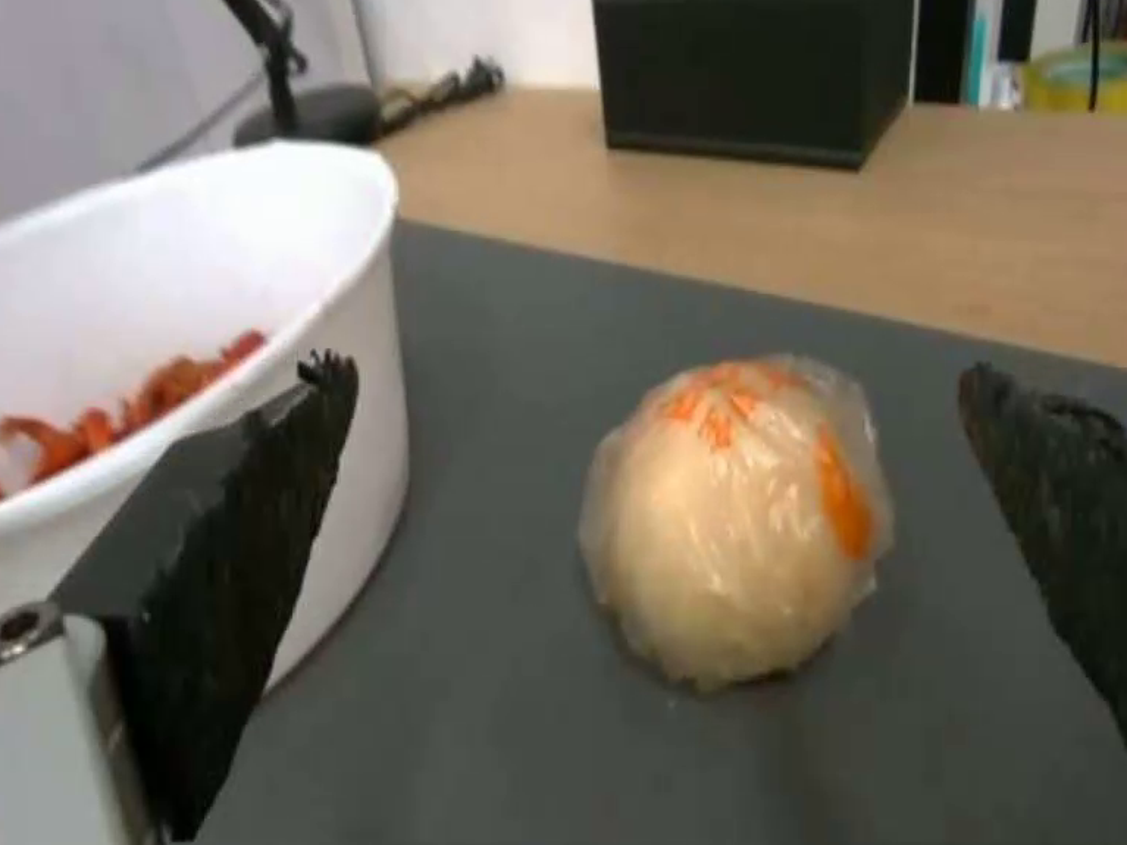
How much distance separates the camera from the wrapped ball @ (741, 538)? 19.8 cm
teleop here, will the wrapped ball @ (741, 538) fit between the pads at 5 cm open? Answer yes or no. No
